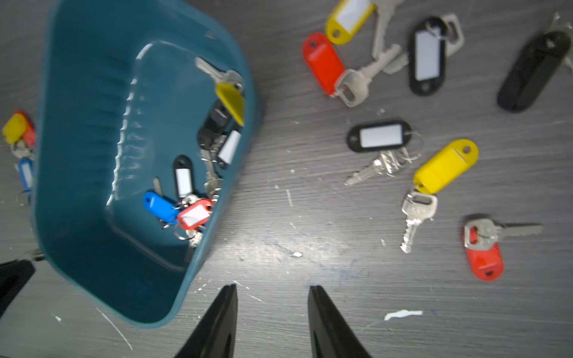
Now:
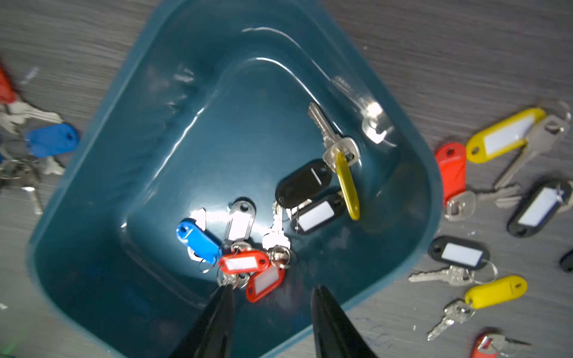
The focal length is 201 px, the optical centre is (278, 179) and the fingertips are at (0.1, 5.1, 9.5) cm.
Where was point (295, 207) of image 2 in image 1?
[217, 147]
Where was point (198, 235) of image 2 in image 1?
[159, 202]
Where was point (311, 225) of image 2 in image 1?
[230, 155]
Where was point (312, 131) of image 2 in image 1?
[205, 79]
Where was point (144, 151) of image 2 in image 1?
[100, 138]
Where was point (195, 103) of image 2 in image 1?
[124, 93]
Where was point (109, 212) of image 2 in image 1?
[92, 199]
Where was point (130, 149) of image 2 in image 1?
[83, 134]
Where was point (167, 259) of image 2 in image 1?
[146, 236]
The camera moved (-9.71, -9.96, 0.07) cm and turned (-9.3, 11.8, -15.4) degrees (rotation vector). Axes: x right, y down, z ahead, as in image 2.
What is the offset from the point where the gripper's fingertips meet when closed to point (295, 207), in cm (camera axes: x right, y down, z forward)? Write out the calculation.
Match in image 1: (217, 147)
Lens distortion: small
Corrected for the turn = (217, 147) rotated by (9.3, -11.8, 15.4) degrees = (181, 85)
Shift in y = 85 - 207 = -122 px
Pixels from centre = 85 - 179 = -94 px
Depth = (focal length · move down - pixels from centre · move ahead) / shift = (201 · (-9.96) - (-94) · 0.07) / (-122) = (-2001.96 - (-6.58)) / (-122) = -1995.38 / (-122) = 16.4 cm
Right of the camera ≈ 1.4 cm
Down from the camera ≈ 2.1 cm
From the fingertips = (right, down, depth) - fingertips = (1.4, 2.1, 16.4) - (0.1, 5.1, 9.5) = (1.3, -3.0, 6.9) cm
Would the fingertips close on that exact spot? no
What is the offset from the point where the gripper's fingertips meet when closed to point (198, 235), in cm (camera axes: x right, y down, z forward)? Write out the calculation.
Match in image 1: (159, 202)
Lens distortion: small
Corrected for the turn = (159, 202) rotated by (9.3, -11.8, 15.4) degrees = (96, 126)
Shift in y = 126 - 235 = -109 px
Pixels from centre = 126 - 179 = -53 px
Depth = (focal length · move down - pixels from centre · move ahead) / shift = (201 · (-9.96) - (-53) · 0.07) / (-109) = (-2001.96 - (-3.71)) / (-109) = -1998.25 / (-109) = 18.3 cm
Right of the camera ≈ -7.3 cm
Down from the camera ≈ 4.8 cm
From the fingertips = (right, down, depth) - fingertips = (-7.3, 4.8, 18.3) - (0.1, 5.1, 9.5) = (-7.4, -0.3, 8.8) cm
Would the fingertips close on that exact spot? no
